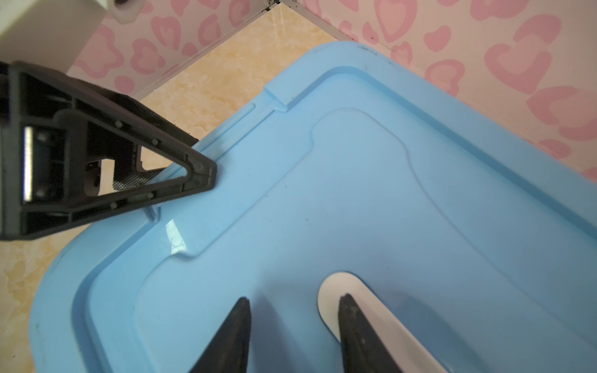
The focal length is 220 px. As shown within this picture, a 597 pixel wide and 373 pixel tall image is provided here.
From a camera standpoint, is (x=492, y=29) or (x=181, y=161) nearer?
(x=181, y=161)

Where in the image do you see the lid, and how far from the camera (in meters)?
(371, 176), 0.119 meters

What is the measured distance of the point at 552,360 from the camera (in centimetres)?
8.8

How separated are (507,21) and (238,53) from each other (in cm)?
39.3

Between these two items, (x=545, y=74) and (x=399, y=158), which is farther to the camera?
(x=545, y=74)

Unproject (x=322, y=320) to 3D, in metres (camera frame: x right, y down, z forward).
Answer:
(0.010, 0.055, 0.097)

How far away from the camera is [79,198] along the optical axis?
0.323 feet

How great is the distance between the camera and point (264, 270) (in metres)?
0.106

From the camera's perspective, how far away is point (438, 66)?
0.344 m

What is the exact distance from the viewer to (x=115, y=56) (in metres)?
0.393

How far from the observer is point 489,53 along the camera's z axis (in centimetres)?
28.7

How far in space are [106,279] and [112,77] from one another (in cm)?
46.4

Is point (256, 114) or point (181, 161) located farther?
point (256, 114)

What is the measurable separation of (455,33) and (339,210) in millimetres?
336

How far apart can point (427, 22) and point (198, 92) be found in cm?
37.6

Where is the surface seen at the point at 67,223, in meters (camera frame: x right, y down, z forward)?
(-0.101, 0.015, 0.093)

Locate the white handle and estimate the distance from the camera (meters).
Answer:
[330, 293], 0.100 meters

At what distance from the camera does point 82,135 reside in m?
0.095

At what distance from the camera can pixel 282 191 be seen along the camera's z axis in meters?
0.120
